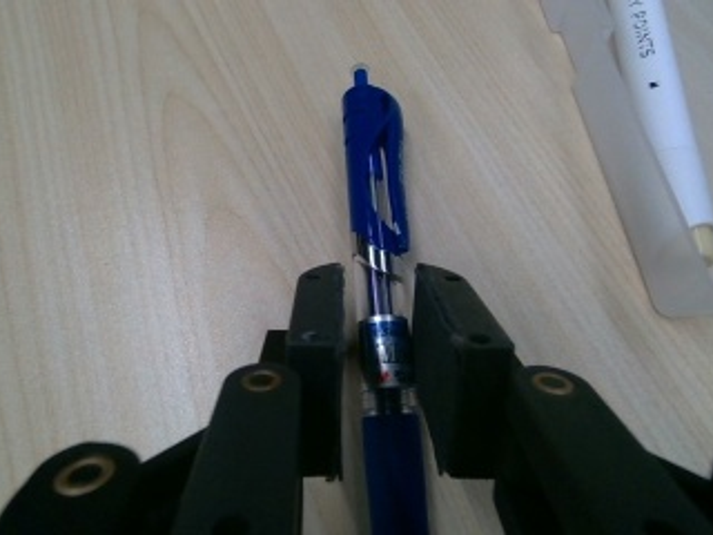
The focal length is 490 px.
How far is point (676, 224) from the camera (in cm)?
10.9
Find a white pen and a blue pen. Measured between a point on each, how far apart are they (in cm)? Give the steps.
White pen: at (642, 34), depth ≈ 13.0 cm
Blue pen: at (370, 105), depth ≈ 11.0 cm
Difference in the image plane ≈ 8.0 cm
Depth difference = 13.0 - 11.0 = 2.0 cm
Total distance = √(difference in the image plane² + depth difference²) = √(8.0² + 2.0²) = 8.2 cm
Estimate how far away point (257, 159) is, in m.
0.135
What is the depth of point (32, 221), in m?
0.130
